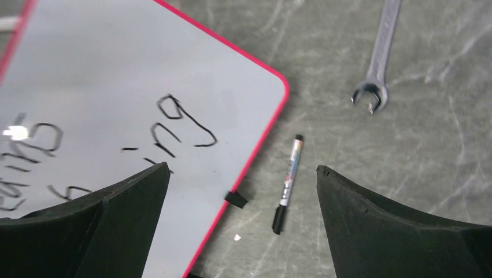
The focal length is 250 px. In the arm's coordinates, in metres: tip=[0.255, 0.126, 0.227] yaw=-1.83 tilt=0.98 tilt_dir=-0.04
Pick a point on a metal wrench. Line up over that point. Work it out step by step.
Metal wrench: at (380, 55)
Going straight down, the gripper lands at: (295, 161)
Gap right in the picture ≈ 0.114 m
Gap up in the picture ≈ 0.139 m
Picture right, in the arm's axes = (cos(yaw), sin(yaw)) = (cos(-1.83), sin(-1.83)) = (-0.256, -0.967)
Picture up, in the arm's axes = (-sin(yaw), cos(yaw)) = (0.967, -0.256)
Move = gap right * picture right + gap up * picture up = 0.114 * (-0.256, -0.967) + 0.139 * (0.967, -0.256) = (0.105, -0.146) m
New position = tip + move = (0.255, 0.126) + (0.105, -0.146) = (0.360, -0.020) m
Length of the move = sqrt(0.105^2 + (-0.146)^2) = 0.180 m
Lined up before the move (within 0.02 m)? 0.180 >= 0.02, so no
